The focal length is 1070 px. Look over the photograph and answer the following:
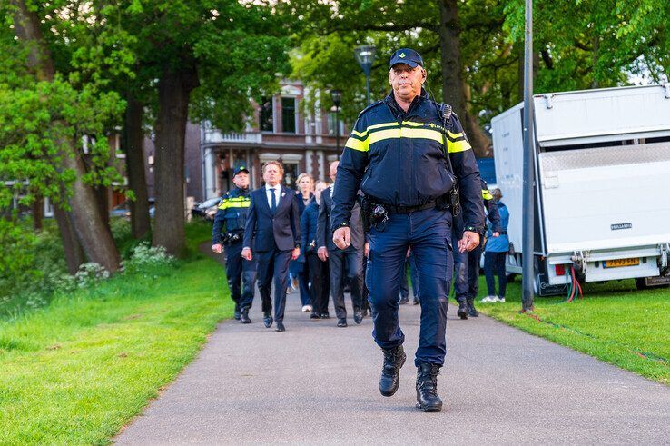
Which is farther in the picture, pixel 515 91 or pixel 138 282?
pixel 515 91

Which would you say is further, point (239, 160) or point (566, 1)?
point (239, 160)

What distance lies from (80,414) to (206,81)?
24.5 m

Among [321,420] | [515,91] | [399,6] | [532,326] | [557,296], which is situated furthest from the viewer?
[515,91]

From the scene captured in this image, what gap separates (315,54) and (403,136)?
83.2 ft

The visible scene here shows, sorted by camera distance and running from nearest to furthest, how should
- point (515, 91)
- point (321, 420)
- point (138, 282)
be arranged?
point (321, 420) < point (138, 282) < point (515, 91)

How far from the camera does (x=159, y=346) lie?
36.1 ft

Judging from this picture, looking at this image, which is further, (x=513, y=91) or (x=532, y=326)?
(x=513, y=91)

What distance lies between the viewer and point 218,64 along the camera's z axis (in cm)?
2880

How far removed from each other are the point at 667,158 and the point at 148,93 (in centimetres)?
1955

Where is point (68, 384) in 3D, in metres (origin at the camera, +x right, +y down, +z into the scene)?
(-2.03, 1.23, 8.16)

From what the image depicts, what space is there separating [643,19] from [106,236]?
14.8 m

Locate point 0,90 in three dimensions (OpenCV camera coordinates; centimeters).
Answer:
(-761, -301, 2438)

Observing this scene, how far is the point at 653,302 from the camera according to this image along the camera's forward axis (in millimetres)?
14766

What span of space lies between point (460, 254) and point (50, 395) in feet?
23.2

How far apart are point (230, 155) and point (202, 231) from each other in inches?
892

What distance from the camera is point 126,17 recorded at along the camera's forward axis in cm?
2745

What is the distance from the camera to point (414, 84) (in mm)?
6949

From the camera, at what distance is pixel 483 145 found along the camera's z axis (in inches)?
1316

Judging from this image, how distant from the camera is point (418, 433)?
5973 millimetres

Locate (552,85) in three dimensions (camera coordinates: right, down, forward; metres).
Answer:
(4.99, -3.15, 24.61)

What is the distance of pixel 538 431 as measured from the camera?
5.88m

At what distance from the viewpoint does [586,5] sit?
20.4 meters
